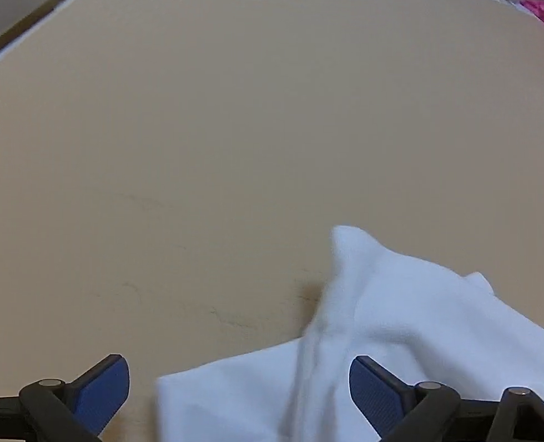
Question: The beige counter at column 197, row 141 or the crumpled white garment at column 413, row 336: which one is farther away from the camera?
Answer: The beige counter

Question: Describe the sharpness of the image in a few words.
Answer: Somewhat soft and slightly blurry.

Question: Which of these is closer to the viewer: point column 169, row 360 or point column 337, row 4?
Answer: Point column 169, row 360

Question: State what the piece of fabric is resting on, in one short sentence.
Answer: The fabric is resting on a plain tan surface.

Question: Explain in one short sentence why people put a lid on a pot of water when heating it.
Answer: A lid traps heat so the water boils faster.

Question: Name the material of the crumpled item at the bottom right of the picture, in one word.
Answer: Fabric

